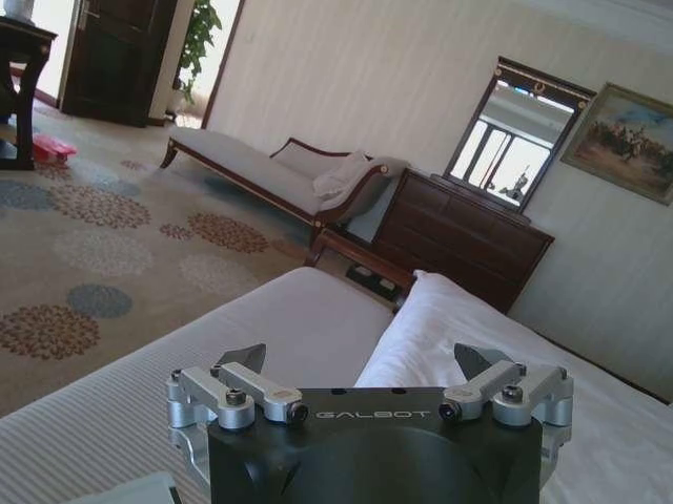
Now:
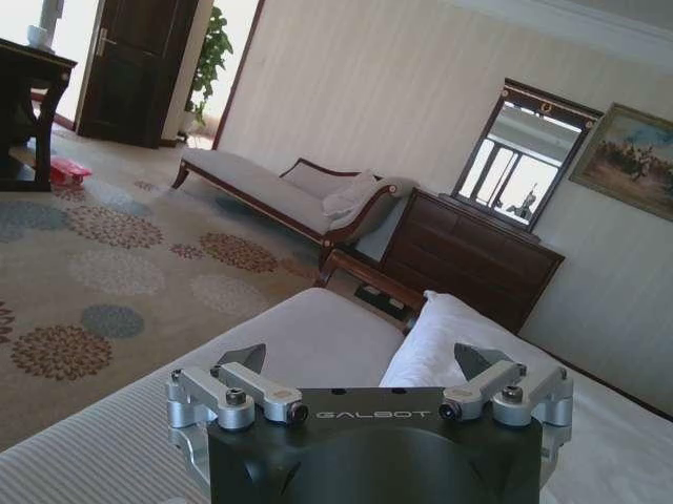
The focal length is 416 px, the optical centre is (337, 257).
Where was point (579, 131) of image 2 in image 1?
[572, 112]
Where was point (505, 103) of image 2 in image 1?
[498, 82]
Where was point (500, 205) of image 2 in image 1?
[492, 186]
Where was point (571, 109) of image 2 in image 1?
[564, 89]
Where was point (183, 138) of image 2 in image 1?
[171, 116]
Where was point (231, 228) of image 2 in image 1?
[221, 208]
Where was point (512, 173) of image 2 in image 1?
[505, 155]
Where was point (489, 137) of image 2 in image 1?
[482, 118]
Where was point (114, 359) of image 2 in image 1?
[101, 338]
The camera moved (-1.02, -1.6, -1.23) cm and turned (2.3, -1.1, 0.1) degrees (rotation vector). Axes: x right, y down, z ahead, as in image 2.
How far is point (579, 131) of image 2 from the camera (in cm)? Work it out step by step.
In image 1: (572, 112)
Lens distortion: small
Without the rotation = (572, 112) rotated by (-2.3, 1.1, -0.1) degrees = (579, 129)
Disparity in y = 129 - 131 = -2 px, too small to triangulate
Depth by eye ≈ 303.7 cm
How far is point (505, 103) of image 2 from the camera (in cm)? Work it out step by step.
In image 1: (498, 82)
Lens distortion: small
Without the rotation = (498, 82) rotated by (-2.3, 1.1, -0.1) degrees = (504, 100)
Disparity in y = 100 - 103 = -3 px, too small to triangulate
Depth by eye ≈ 318.1 cm
